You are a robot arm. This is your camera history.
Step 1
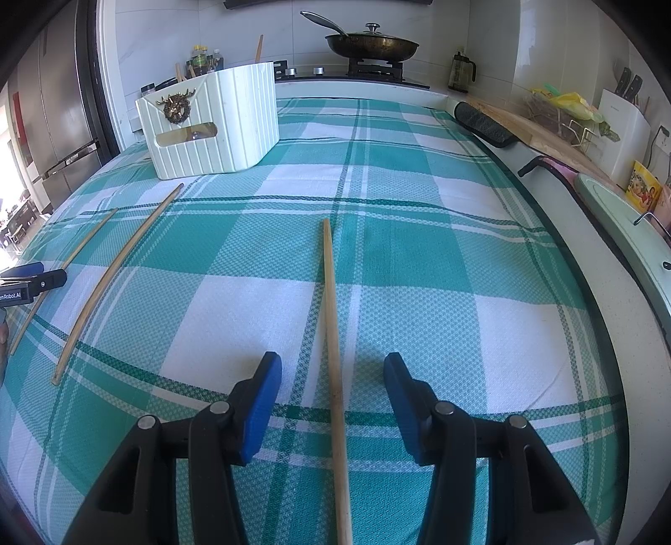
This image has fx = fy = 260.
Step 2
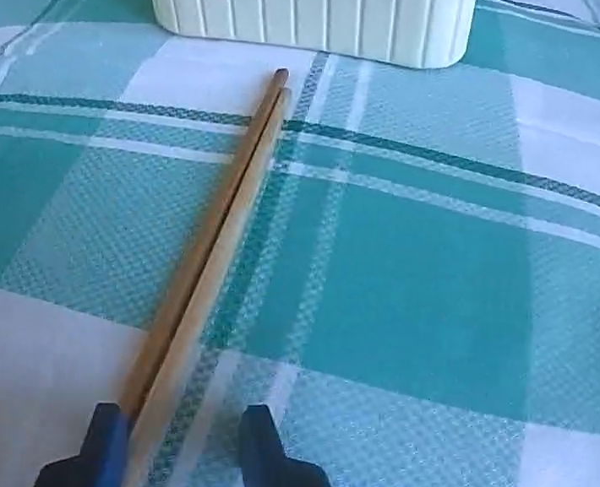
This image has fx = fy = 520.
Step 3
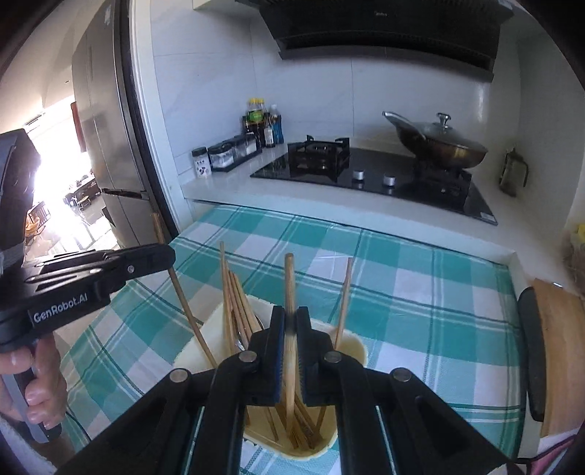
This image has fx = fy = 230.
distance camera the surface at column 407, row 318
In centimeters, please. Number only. 32.7
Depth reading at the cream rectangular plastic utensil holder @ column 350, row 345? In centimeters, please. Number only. 19.3
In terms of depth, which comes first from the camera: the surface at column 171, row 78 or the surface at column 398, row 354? surface at column 398, row 354
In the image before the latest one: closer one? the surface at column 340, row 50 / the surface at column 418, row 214 surface at column 418, row 214
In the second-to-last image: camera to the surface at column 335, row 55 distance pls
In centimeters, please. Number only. 23.5
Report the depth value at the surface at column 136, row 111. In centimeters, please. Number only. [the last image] 48.3
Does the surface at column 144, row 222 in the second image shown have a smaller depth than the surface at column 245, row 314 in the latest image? yes
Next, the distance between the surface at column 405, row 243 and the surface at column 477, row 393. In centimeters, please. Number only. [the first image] 11.4
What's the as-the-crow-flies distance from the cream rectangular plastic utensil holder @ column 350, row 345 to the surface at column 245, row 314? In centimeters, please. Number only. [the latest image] 11.2
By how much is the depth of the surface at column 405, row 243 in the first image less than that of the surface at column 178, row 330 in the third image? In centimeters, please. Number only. 16.8
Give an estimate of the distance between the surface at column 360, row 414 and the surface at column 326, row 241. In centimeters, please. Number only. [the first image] 11.5
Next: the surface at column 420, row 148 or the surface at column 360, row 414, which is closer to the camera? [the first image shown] surface at column 360, row 414
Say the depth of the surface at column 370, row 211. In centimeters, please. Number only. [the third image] 48.1
